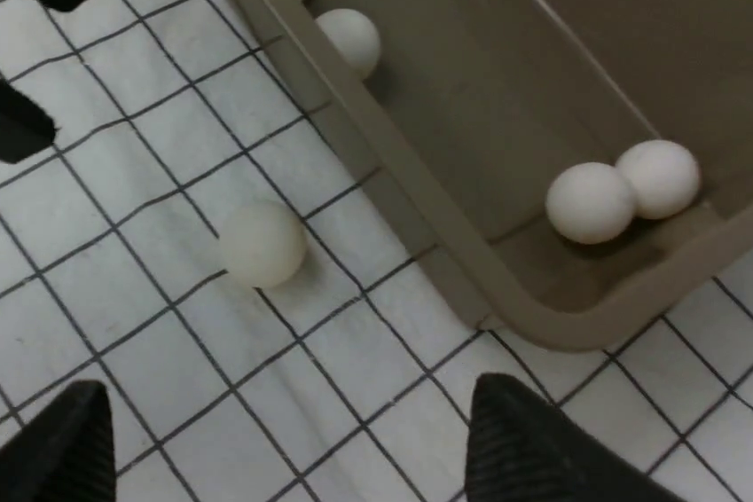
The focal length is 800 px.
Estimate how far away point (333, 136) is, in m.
0.40
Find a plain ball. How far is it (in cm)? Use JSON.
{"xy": [590, 201], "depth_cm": 38.2}
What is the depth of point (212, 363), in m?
0.36
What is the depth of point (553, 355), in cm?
38.4
